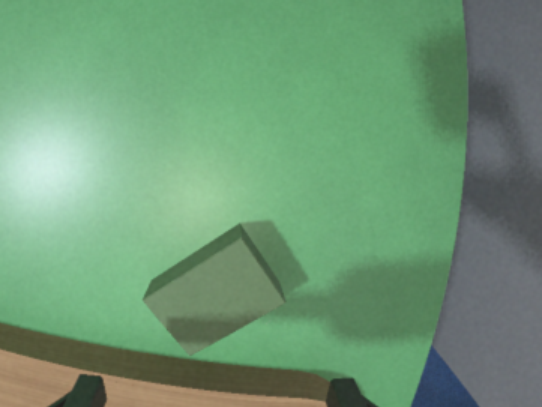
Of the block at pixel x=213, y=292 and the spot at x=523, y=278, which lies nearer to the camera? The block at pixel x=213, y=292.
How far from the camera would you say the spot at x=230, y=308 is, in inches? ~5.3 in.
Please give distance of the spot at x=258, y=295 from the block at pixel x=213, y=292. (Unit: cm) ~1.7 cm.
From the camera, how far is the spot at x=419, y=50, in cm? ~14.2 cm.
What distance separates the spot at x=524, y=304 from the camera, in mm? ~425 mm.
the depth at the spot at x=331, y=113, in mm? ~143 mm.
